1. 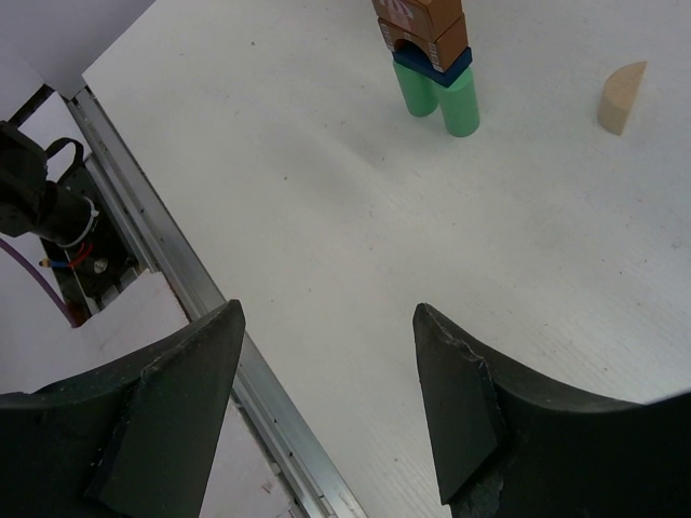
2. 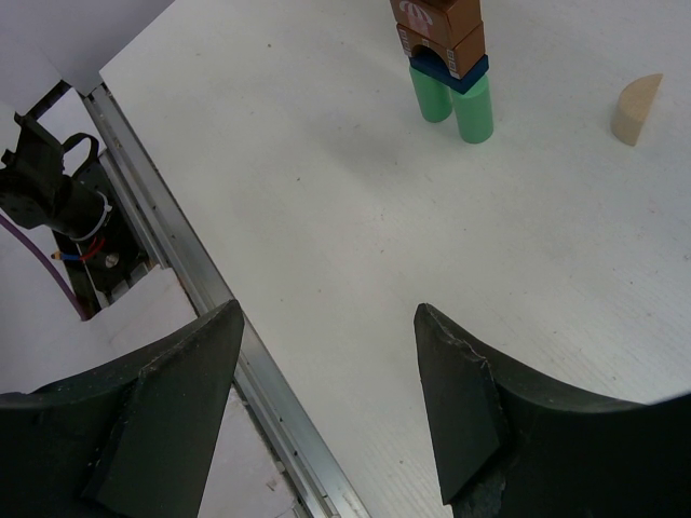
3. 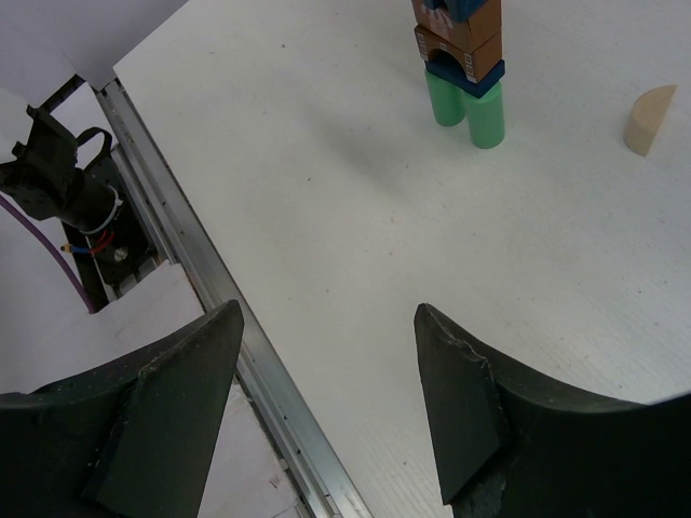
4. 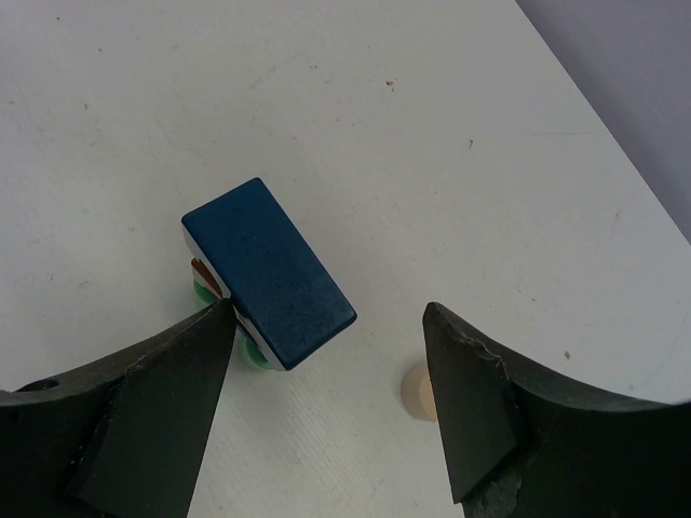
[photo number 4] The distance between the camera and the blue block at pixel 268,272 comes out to 0.135m.
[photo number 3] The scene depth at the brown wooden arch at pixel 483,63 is 0.302m.
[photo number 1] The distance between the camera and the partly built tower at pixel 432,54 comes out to 0.299m.
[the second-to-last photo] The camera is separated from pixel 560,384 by 0.080m.
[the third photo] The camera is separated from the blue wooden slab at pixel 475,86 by 0.320m.
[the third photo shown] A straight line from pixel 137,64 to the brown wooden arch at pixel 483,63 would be 0.569m long.
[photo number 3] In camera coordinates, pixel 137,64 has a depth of 0.648m.
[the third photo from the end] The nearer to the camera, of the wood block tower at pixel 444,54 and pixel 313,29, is the wood block tower at pixel 444,54.
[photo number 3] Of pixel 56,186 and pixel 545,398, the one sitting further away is pixel 56,186.
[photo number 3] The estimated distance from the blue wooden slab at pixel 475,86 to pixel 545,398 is 0.304m.
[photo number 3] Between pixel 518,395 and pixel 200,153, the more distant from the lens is pixel 200,153.
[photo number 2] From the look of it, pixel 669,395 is 0.263m from the camera.
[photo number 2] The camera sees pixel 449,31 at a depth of 0.276m.
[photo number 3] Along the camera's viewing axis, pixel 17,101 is 0.390m out.
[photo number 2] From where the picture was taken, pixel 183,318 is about 0.423m away.
